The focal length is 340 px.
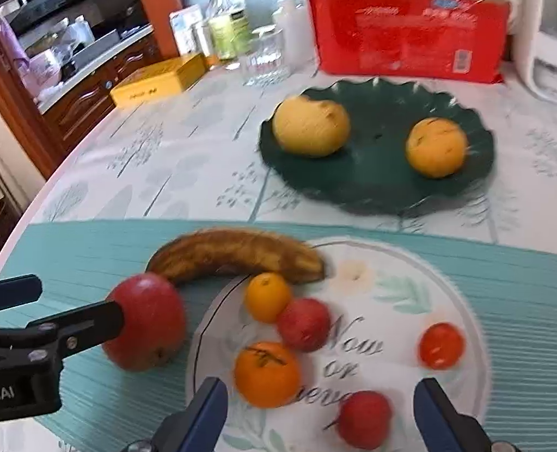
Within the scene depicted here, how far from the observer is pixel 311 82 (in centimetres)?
47.9

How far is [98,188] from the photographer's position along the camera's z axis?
16.31 inches

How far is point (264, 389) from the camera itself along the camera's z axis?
163 mm

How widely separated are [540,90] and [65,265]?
69.6 centimetres

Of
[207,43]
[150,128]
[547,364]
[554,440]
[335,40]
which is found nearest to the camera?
[554,440]

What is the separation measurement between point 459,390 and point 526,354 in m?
0.057

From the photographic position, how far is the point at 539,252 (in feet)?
0.692

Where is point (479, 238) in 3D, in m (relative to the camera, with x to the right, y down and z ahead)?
(0.160, 0.004, 0.233)

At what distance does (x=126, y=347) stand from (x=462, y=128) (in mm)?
367

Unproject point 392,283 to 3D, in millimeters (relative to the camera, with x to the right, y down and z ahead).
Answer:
(81, 39, 223)

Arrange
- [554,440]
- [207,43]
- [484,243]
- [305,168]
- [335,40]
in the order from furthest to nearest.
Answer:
[207,43]
[335,40]
[305,168]
[484,243]
[554,440]

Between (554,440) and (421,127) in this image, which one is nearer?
(554,440)

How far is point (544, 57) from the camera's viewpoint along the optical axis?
324 millimetres

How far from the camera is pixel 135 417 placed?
7.64 inches

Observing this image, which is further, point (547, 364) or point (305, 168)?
point (305, 168)

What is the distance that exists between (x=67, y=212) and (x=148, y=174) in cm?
13.8

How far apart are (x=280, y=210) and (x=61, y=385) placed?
25.3 centimetres

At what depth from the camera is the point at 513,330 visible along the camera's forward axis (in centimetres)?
17.6

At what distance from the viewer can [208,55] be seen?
61.4 cm

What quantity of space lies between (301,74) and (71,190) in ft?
1.317

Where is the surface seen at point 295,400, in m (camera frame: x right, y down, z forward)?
(0.009, 0.105, 0.182)

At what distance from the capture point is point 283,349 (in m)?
0.179

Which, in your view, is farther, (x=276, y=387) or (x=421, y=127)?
(x=421, y=127)
